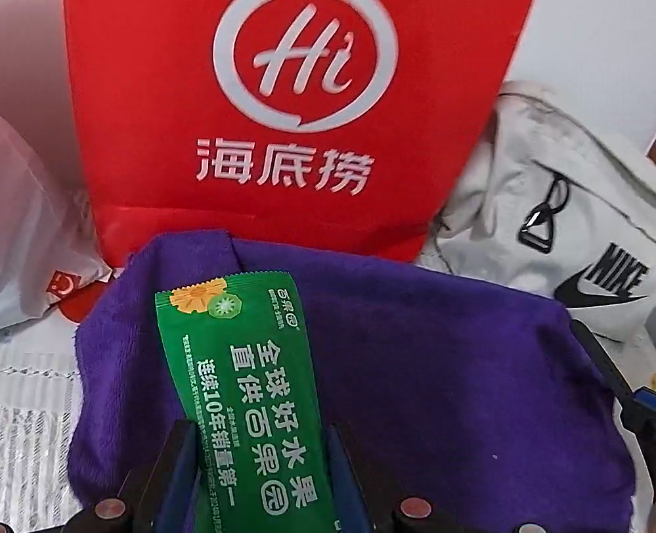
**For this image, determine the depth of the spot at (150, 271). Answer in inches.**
about 8.3 in

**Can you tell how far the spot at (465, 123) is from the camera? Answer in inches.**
about 8.3 in

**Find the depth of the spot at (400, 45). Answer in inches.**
about 6.8 in

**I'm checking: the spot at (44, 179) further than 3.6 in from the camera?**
yep

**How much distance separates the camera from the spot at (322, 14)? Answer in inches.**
about 6.1 in

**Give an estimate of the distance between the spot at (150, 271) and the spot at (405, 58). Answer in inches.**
about 6.9 in

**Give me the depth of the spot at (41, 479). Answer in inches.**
about 5.6 in

